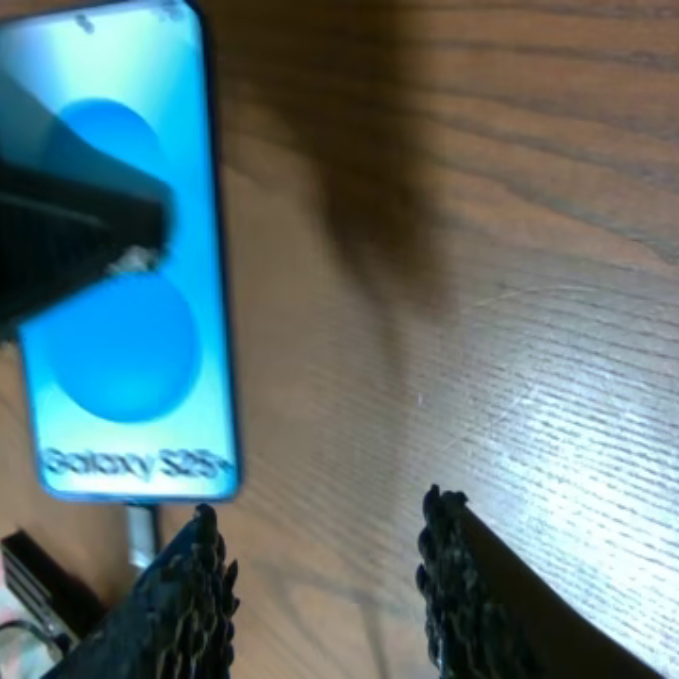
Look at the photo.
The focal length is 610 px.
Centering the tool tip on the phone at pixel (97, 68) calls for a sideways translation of 0.062 m to the left.
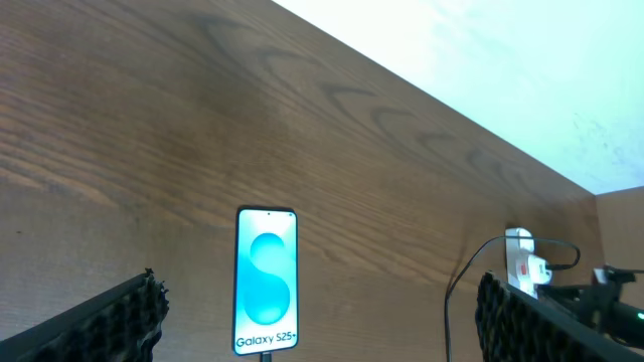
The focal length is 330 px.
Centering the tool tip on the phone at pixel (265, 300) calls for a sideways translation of 0.067 m to the left.
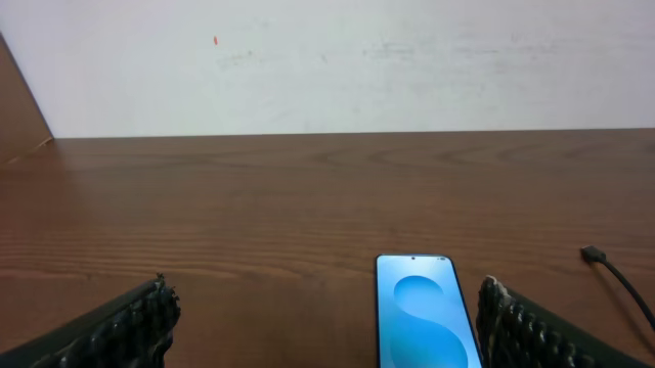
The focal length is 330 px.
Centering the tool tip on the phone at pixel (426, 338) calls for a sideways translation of 0.074 m to the right.
